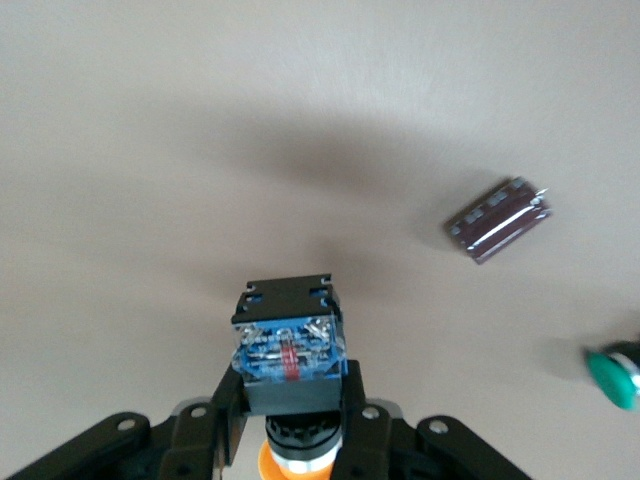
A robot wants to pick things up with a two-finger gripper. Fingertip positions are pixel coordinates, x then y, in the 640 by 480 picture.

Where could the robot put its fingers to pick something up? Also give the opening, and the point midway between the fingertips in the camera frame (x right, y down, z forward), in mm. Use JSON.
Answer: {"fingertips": [[469, 185], [516, 246]], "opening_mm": 52, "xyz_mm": [108, -16, 244]}

